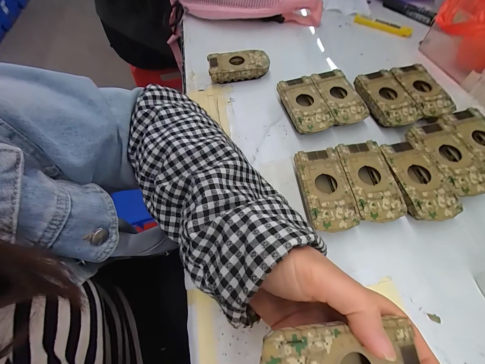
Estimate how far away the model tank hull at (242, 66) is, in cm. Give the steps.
Edges: (208, 69), (270, 63)
True span ≈ 10.1 cm
Span in pixels = √((270 − 208)² + (69 − 63)²) = 62 px
Focal length ≈ 220 px
Depth = focal length × true span ÷ span in pixels = 220 × 10.1 ÷ 62 = 35.8 cm
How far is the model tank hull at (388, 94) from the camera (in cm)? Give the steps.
Edges: (370, 73), (404, 125)
True span ≈ 8.7 cm
Span in pixels = √((404 − 370)² + (125 − 73)²) = 62 px
Depth = focal length × true span ÷ span in pixels = 220 × 8.7 ÷ 62 = 30.9 cm
